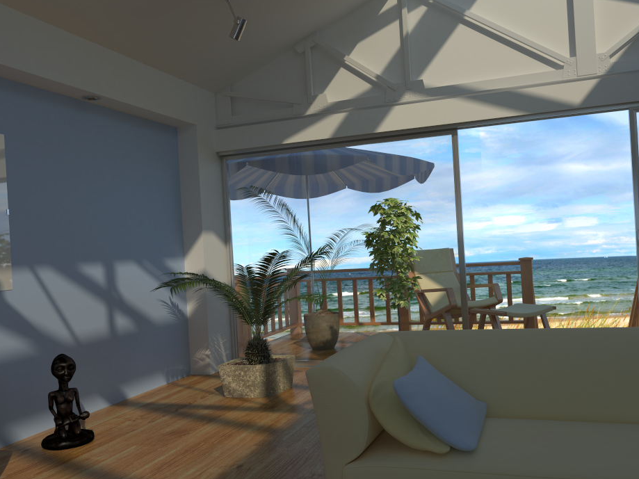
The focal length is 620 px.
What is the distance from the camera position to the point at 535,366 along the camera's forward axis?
8.13ft

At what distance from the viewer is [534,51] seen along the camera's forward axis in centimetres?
483

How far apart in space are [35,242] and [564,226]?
30.4 ft

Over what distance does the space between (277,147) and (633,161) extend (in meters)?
2.90

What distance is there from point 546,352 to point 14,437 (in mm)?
3090

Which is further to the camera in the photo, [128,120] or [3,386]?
[128,120]

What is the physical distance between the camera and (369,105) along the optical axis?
207 inches

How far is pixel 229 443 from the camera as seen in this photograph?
11.2 feet

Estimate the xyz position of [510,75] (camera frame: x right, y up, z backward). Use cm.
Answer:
(152, 130, -489)

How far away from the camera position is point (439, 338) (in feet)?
8.93

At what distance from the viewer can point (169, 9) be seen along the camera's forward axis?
4260 millimetres

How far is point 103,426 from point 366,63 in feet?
11.5

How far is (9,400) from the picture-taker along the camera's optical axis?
3.69 meters

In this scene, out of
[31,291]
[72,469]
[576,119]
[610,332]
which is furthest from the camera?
[576,119]

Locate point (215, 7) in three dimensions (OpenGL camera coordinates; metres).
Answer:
(-0.74, 1.67, -4.46)

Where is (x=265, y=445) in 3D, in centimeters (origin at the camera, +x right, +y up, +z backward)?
(-29, -112, -334)

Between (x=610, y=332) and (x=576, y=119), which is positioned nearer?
(x=610, y=332)

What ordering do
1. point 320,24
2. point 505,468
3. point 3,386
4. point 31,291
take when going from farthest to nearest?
1. point 320,24
2. point 31,291
3. point 3,386
4. point 505,468

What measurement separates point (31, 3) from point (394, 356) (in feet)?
9.83

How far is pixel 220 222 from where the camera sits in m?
5.73

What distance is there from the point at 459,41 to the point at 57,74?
10.0 feet

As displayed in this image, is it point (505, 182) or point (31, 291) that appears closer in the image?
point (31, 291)

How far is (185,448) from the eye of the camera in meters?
3.39
